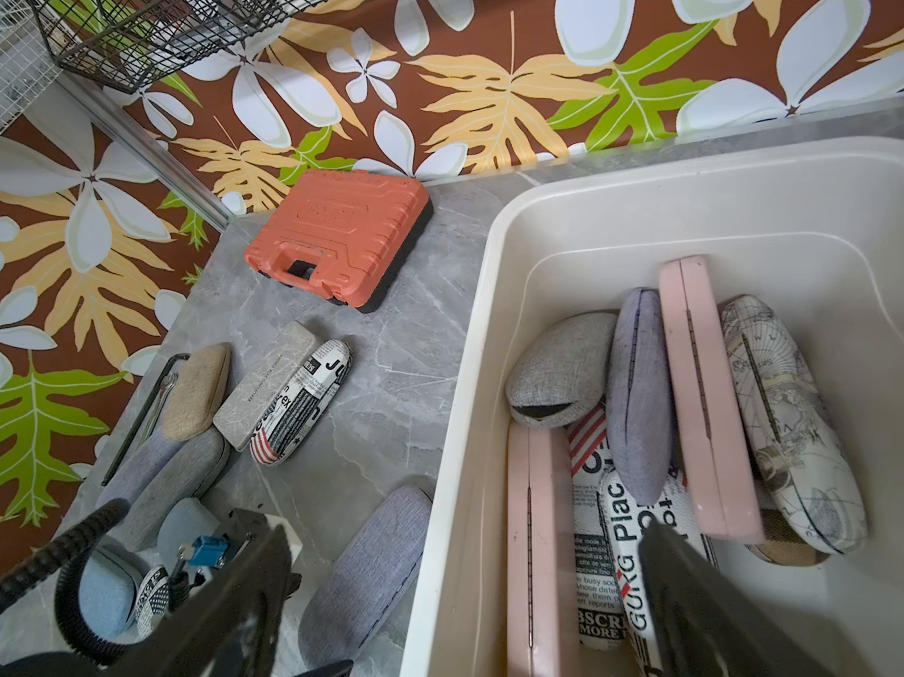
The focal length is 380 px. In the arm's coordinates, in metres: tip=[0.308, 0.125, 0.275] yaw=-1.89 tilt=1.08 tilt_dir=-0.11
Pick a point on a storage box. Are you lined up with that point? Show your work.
Storage box: at (851, 228)
Going straight down, the gripper lands at: (554, 581)
Gap right in the picture ≈ 0.192 m
Gap up in the picture ≈ 0.158 m
Picture right, in the arm's axes = (cos(yaw), sin(yaw)) = (cos(-1.89), sin(-1.89)) = (-0.314, -0.949)
Picture up, in the arm's axes = (-sin(yaw), cos(yaw)) = (0.949, -0.314)
Move = gap right × picture right + gap up × picture up = 0.192 × (-0.314, -0.949) + 0.158 × (0.949, -0.314) = (0.090, -0.232) m
New position = tip + move = (0.308, 0.125) + (0.090, -0.232) = (0.398, -0.107) m
Length of the move = √(0.090² + (-0.232)²) = 0.249 m
Lined up (within 0.02 m)? 0.249 ≥ 0.02, so no
